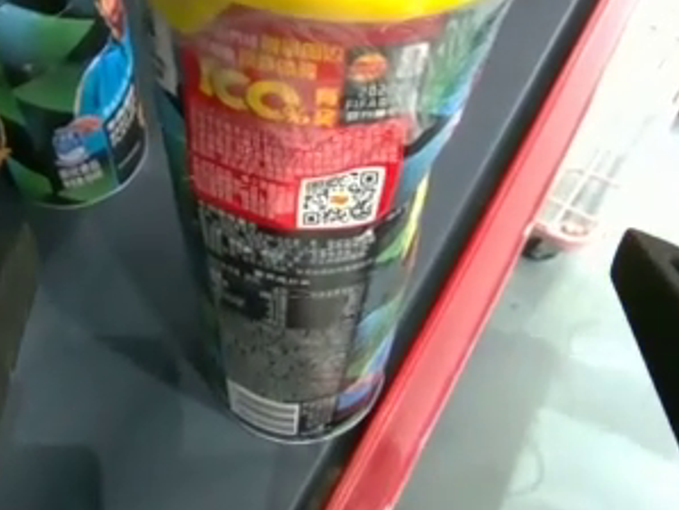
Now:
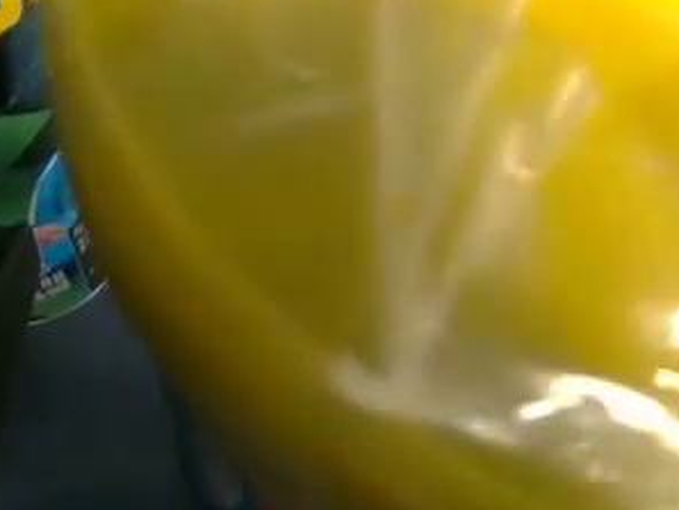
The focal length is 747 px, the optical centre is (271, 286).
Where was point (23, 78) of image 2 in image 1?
out of view
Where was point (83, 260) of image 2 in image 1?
[114, 153]
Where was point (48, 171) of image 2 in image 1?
[91, 69]
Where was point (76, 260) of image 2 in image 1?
[108, 152]
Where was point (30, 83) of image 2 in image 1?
out of view
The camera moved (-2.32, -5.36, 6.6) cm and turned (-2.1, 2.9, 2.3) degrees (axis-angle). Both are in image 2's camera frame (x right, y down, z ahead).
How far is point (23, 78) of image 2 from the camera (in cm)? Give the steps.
Match in image 1: out of view, so can't triangulate
Estimated depth: about 16.0 cm
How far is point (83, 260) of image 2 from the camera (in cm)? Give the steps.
Match in image 1: (114, 153)
Lens distortion: small
Corrected for the turn = (114, 153) rotated by (2.1, -2.9, -2.3) degrees = (67, 130)
Shift in y = 130 - 260 = -130 px
Pixels from centre = 130 - 286 = -156 px
Depth = (focal length * move down - pixels from centre * move ahead) / shift = (747 * (-5.36) - (-156) * 6.6) / (-130) = (-4003.92 - (-1029.6)) / (-130) = -2974.32 / (-130) = 22.9 cm
